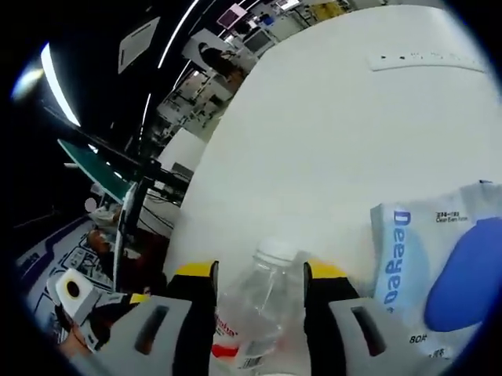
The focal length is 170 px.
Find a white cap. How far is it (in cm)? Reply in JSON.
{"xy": [274, 251], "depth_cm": 11.1}
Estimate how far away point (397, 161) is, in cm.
10.2
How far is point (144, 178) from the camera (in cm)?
40.0
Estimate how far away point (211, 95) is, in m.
3.74
